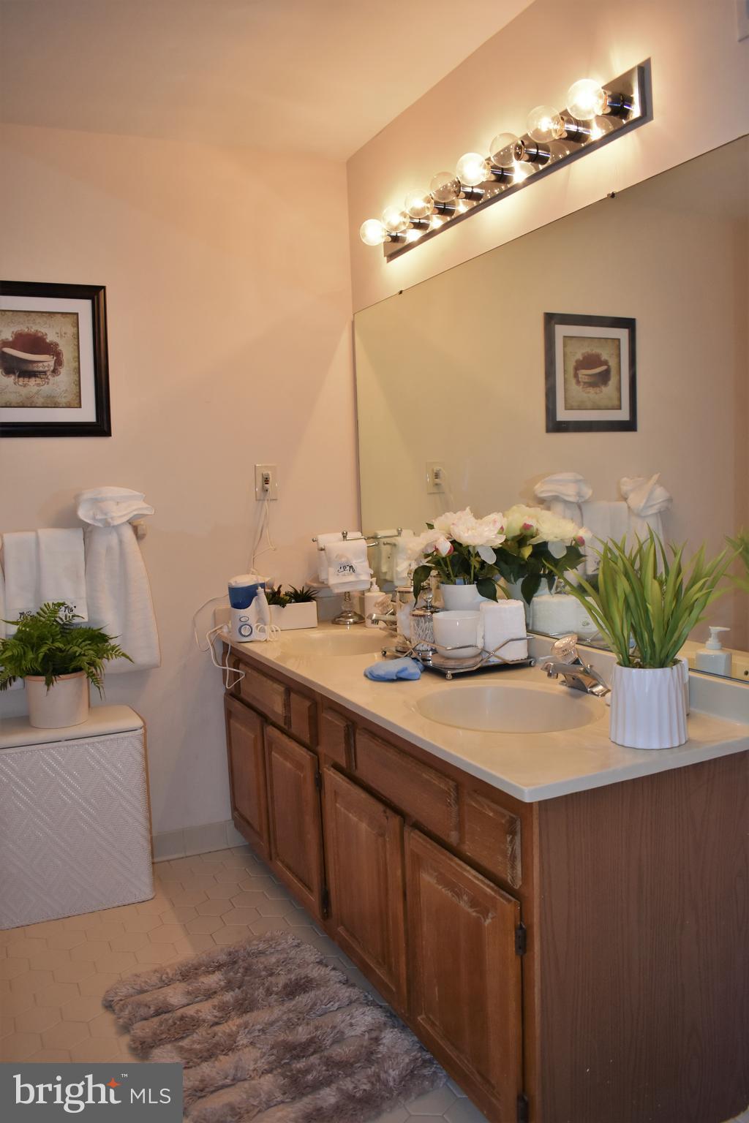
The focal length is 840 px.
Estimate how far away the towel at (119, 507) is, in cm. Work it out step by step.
Endpoints: (76, 514), (145, 500)
True size ≈ 22.9 cm
Size in the image = √((145 − 76)² + (514 − 500)²) = 70 px
Depth = focal length × true size ÷ size in the image = 840 × 22.9 ÷ 70 = 274.8 cm
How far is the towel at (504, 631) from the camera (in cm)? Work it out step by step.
Endpoints: (506, 599), (505, 662)
True size ≈ 16.7 cm
Size in the image = √((506 − 505)² + (662 − 599)²) = 63 px
Depth = focal length × true size ÷ size in the image = 840 × 16.7 ÷ 63 = 222.7 cm
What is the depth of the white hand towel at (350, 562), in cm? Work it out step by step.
Endpoints: (348, 540), (348, 592)
True size ≈ 18.3 cm
Size in the image = 592 − 540 = 52 px
Depth = focal length × true size ÷ size in the image = 840 × 18.3 ÷ 52 = 295.6 cm
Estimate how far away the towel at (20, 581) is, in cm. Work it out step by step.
Endpoints: (13, 532), (17, 618)
True size ≈ 27.0 cm
Size in the image = √((17 − 13)² + (618 − 532)²) = 86 px
Depth = focal length × true size ÷ size in the image = 840 × 27.0 ÷ 86 = 263.7 cm
